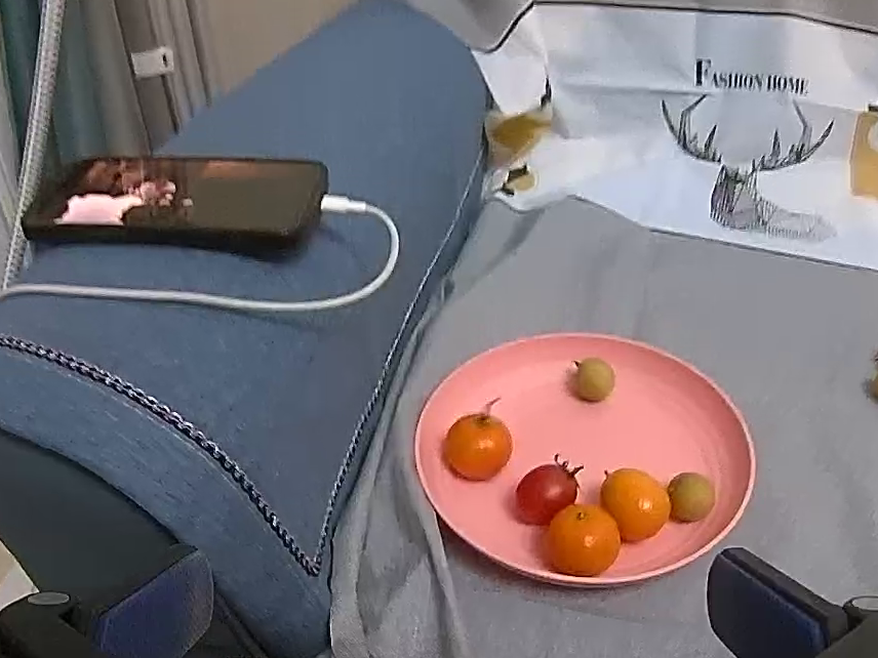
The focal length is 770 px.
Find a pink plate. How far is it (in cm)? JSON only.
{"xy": [665, 421], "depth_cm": 47.2}
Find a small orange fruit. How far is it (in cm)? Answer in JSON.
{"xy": [630, 496], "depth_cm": 39.8}
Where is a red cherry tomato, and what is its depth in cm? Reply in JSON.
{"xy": [545, 491], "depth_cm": 40.9}
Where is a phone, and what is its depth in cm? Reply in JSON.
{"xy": [134, 200], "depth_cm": 37.0}
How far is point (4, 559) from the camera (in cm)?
91.7
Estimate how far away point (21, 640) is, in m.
0.079
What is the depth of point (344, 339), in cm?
39.8
